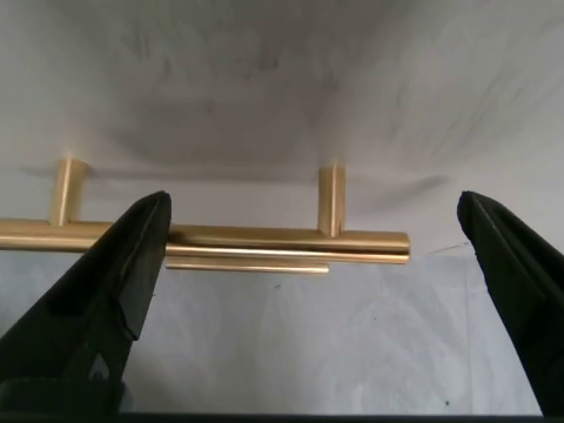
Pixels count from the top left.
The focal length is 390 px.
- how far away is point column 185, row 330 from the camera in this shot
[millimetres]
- ~536 millimetres
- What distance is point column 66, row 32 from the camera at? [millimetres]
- ~101 millimetres
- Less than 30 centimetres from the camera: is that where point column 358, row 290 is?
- no
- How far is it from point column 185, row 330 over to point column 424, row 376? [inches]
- ~13 inches
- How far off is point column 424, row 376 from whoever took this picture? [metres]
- ~0.52 metres
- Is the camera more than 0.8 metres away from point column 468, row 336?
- no
